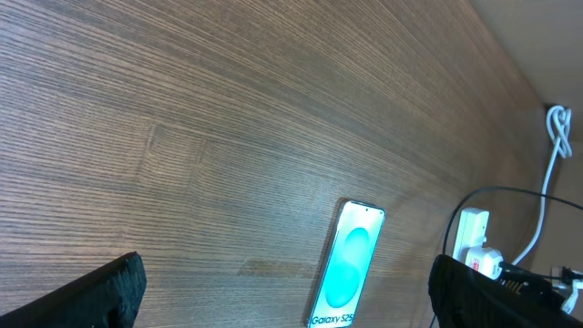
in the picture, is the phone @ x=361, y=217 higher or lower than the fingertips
higher
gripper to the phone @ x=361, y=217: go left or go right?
right
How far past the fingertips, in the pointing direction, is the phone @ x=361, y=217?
0.19 m
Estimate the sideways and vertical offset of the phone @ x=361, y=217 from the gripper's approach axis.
0.08 m to the right; 0.12 m down
